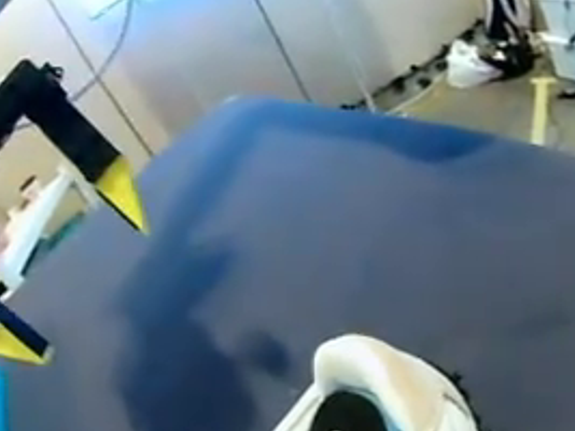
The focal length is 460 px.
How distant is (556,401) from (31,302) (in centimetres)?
82.5

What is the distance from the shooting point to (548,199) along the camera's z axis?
0.32 m

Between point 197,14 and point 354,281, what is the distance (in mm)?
1884

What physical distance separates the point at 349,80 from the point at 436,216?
7.064 feet

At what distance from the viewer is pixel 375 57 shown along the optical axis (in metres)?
2.40

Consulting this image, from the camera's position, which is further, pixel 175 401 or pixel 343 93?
pixel 343 93

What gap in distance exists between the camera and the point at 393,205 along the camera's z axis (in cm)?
41.3

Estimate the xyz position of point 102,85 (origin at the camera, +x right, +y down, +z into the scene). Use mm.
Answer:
(-876, -627, 1953)

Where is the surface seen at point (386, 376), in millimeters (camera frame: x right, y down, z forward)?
(32, 53, 143)

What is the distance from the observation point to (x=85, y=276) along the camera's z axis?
0.66m

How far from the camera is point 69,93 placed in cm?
198.7

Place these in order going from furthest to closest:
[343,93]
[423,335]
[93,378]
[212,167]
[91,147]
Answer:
[343,93]
[212,167]
[93,378]
[423,335]
[91,147]

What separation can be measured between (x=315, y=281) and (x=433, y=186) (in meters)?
0.14

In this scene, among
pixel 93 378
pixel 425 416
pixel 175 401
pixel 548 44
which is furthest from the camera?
pixel 548 44

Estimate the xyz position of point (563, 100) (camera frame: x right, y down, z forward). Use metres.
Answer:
(1.226, -0.591, 1.788)

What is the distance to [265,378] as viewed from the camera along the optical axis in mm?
325

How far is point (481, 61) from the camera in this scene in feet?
7.10

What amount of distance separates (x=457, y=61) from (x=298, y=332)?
2.30m

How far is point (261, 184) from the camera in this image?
57.8 centimetres

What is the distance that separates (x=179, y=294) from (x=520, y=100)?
200.0 centimetres

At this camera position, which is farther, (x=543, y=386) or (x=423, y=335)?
(x=423, y=335)

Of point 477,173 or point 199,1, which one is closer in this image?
point 477,173

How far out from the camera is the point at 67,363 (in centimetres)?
50.2
